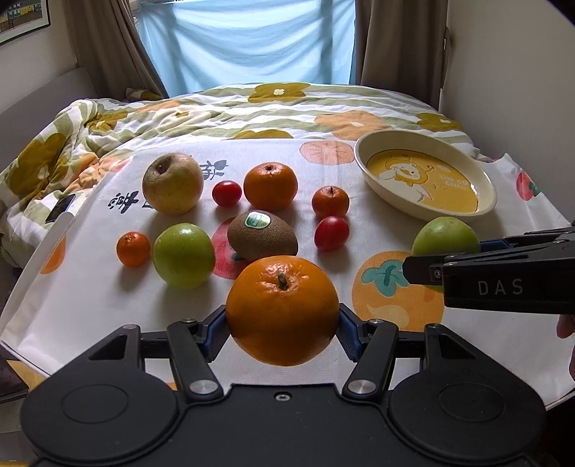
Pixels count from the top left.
1. Find the distance between the pale apple seen at (172, 183) and the camera.
256mm.
2. Compare the kiwi seen at (262, 235) with point (300, 132): which one is closer to the camera?
The kiwi seen at (262, 235).
3. Say the depth of the fruit-print tablecloth seen at (107, 298).
223mm.
4. Find the distance between the rumpled quilt seen at (107, 121) and the camera.
968mm.
5. Report the depth value at point (139, 182).
352mm.
6. If you measured straight from the rumpled quilt seen at (107, 121) to the fruit-print tablecloth seen at (107, 298) with a ruler, what would you get?
1192mm.
7. I need the depth offset of point (469, 61) relative to point (194, 165), please.
524mm.
8. Which is the closer of the two, point (331, 393) or point (402, 288)?
Point (331, 393).
